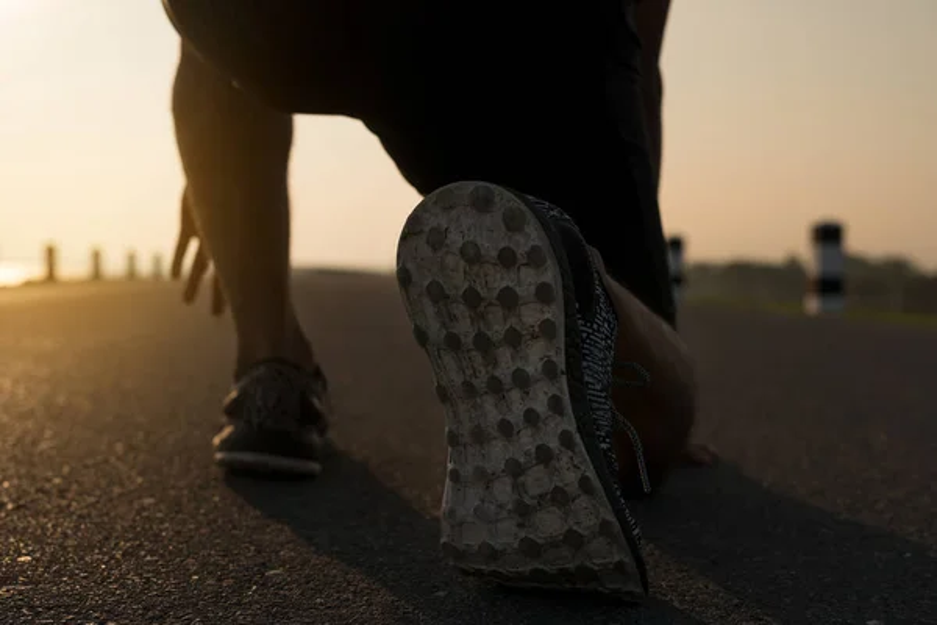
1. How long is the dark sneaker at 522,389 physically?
26.0 centimeters
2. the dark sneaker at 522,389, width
10.8 centimeters
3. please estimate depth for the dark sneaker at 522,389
99.4 centimeters
